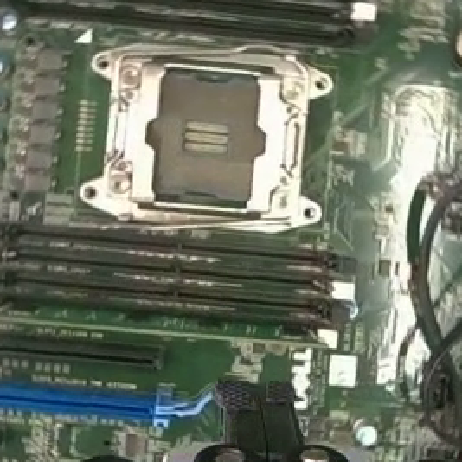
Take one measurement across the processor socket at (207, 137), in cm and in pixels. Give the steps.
Actual size: about 8.4 cm
Opposite edges: (107, 129), (302, 145)
Size in pixels = sqrt((302 - 107)^2 + (145 - 129)^2) = 196 px
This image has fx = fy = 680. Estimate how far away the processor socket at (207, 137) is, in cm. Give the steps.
Depth = focal length * actual size / size in pixels = 680 * 8.4 / 196 = 29.1 cm
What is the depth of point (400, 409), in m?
0.296
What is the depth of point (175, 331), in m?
0.295
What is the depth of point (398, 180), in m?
0.298
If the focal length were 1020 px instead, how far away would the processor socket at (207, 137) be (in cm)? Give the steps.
Depth = focal length * actual size / size in pixels = 1020 * 8.4 / 196 = 43.7 cm
